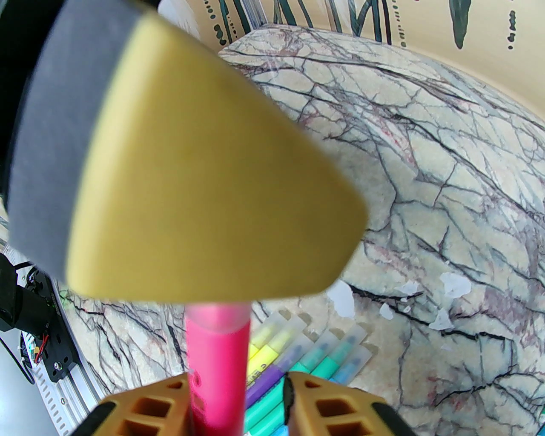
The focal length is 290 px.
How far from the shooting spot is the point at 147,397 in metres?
0.064

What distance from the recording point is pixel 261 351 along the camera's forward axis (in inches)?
8.68

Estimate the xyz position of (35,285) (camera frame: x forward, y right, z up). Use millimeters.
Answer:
(353, -337, -104)

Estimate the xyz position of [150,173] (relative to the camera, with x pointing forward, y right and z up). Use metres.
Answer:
(0.026, -0.009, 0.005)

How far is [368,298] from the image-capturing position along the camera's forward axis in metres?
0.225

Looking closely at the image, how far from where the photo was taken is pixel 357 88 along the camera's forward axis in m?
0.363

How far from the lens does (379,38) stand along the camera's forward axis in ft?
1.436

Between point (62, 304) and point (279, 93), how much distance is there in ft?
1.477

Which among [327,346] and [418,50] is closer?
[327,346]

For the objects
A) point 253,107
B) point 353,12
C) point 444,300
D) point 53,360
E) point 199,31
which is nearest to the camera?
point 253,107

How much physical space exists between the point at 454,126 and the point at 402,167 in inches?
4.69

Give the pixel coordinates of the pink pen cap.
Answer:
[217,312]

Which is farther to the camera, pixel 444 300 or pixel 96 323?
pixel 96 323

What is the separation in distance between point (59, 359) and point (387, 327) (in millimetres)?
379

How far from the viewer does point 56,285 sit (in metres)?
0.356

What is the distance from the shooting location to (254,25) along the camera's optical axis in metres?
0.636

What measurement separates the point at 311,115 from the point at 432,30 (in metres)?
0.322

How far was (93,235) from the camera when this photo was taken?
2.8 cm
